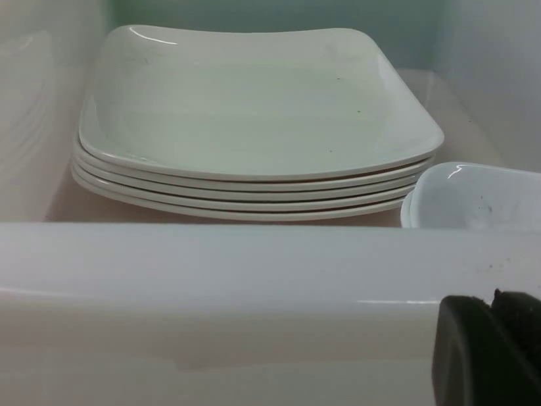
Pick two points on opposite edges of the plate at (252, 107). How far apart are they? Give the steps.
Actual size ≈ 23.4 cm
Edge pixels: (84, 101), (422, 107)
Size in pixels = √((422 - 84)² + (107 - 101)²) = 338 px
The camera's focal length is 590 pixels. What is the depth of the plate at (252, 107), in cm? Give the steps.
Depth = focal length · actual size / size in pixels = 590 · 23.4 / 338 = 40.8 cm
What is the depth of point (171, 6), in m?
0.588
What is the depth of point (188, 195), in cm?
34.7
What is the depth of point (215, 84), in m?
0.477
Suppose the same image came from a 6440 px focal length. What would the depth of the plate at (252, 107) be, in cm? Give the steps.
Depth = focal length · actual size / size in pixels = 6440 · 23.4 / 338 = 445.8 cm
